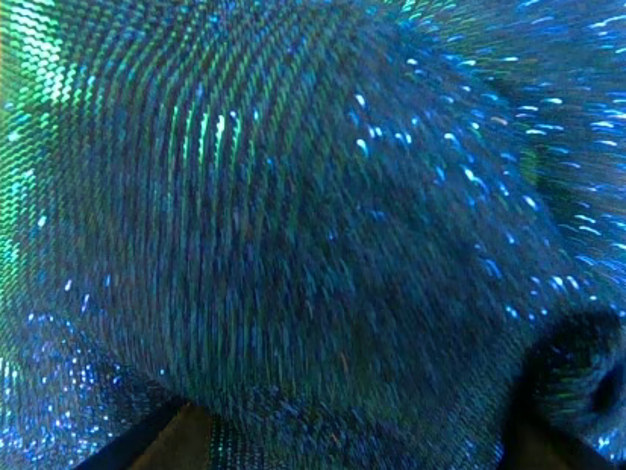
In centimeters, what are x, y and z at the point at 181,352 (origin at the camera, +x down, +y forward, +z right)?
(2.2, 9.2, -2.4)

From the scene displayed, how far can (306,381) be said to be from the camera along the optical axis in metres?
0.090

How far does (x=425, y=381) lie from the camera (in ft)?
0.286

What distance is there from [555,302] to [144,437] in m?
0.070

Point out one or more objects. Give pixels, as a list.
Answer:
- cloth (319, 197)

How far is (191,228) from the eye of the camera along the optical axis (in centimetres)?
9.0

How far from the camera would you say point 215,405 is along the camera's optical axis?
93mm

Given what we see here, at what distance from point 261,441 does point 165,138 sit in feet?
0.193

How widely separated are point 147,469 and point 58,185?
5.6 cm

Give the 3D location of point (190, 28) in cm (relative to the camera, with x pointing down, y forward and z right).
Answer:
(-3.7, 9.0, -2.2)

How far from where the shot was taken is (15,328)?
0.105 metres

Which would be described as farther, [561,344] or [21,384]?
[21,384]

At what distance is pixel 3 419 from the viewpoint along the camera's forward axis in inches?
4.30

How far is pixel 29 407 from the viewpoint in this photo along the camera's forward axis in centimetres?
10.6

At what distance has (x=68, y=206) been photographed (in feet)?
0.319

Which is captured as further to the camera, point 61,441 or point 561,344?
point 61,441
